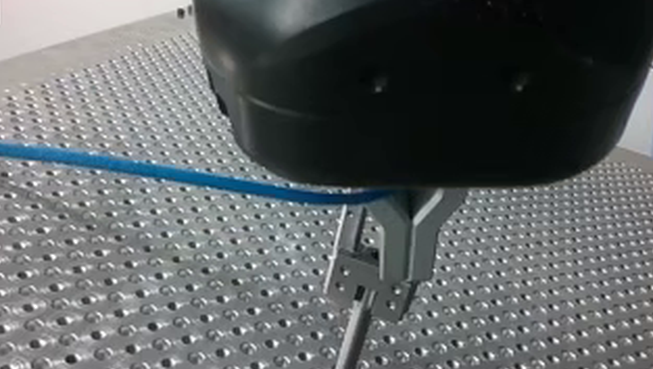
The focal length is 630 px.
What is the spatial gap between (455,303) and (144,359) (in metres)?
0.204

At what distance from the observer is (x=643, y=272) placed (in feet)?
1.692

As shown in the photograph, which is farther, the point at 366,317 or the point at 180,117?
the point at 180,117

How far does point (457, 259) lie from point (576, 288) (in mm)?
95

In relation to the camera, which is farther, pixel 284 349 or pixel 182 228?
pixel 182 228

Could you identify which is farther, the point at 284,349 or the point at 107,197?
the point at 107,197

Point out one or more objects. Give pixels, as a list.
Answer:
- thin blue cable (119, 165)

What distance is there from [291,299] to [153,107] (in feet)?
0.925

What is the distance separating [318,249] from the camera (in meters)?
0.444

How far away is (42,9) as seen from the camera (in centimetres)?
154.3

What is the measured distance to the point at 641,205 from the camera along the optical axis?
0.640 m

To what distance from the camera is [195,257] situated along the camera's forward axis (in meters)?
0.407

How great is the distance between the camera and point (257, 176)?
518mm

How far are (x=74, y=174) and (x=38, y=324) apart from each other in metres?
0.159

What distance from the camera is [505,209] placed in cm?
56.3

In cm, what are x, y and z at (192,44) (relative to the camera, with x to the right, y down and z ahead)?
(-15.7, -16.4, 76.9)

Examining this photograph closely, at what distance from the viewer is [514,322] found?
1.356 feet

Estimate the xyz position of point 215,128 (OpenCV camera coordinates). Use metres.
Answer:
(-0.099, -0.050, 0.580)
